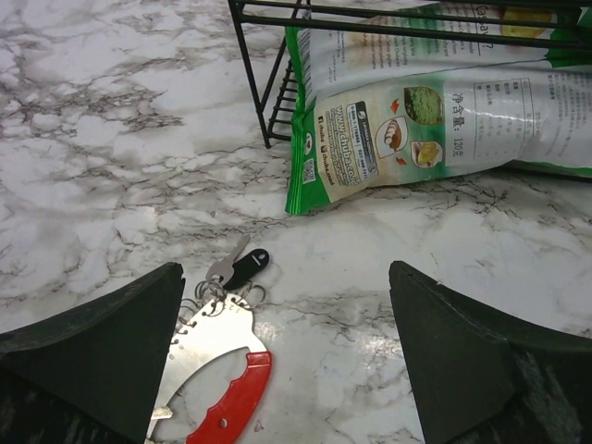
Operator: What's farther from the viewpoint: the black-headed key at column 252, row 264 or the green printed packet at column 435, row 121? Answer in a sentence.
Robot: As for the black-headed key at column 252, row 264 and the green printed packet at column 435, row 121, the farther away is the black-headed key.
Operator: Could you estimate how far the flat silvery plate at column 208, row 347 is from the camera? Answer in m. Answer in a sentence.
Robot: The flat silvery plate at column 208, row 347 is at a depth of 0.289 m.
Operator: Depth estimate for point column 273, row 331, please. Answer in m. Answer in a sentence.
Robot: Along the camera's viewing axis, point column 273, row 331 is 0.293 m out.
